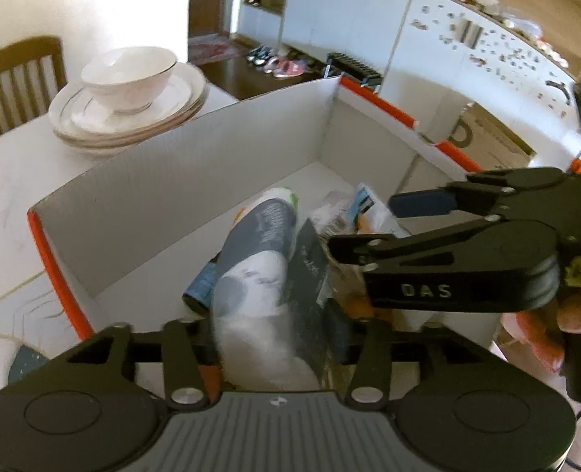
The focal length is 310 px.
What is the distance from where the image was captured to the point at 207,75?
77.96 inches

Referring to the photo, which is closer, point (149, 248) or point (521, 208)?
point (521, 208)

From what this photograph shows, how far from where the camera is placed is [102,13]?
0.667 metres

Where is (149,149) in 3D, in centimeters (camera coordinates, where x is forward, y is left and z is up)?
(16.9, 8.6, 5.3)

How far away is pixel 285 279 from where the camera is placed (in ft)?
0.374

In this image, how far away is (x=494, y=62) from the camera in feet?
3.700

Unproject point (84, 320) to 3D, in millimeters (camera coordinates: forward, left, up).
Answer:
(102, 84, -35)

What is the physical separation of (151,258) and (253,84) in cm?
208.0

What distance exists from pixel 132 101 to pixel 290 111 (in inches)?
6.99

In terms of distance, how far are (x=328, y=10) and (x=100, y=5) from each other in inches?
62.44

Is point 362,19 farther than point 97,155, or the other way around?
point 362,19

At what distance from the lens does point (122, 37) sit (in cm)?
79.4

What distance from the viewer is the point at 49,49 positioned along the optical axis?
555 mm

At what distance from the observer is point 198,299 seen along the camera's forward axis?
20.0 cm

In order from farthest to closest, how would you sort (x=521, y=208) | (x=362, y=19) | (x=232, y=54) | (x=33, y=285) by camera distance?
(x=232, y=54), (x=362, y=19), (x=33, y=285), (x=521, y=208)

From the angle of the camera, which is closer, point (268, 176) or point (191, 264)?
point (191, 264)

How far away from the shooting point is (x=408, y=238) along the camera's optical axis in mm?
138

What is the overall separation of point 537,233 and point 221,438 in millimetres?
128

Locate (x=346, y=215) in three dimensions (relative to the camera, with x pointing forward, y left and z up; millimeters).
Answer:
(227, -42, 15)

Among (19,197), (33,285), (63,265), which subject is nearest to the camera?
(63,265)

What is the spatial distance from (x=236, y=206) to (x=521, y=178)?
0.238 m

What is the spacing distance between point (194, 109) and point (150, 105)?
0.060 meters

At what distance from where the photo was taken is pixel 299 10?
72.80 inches
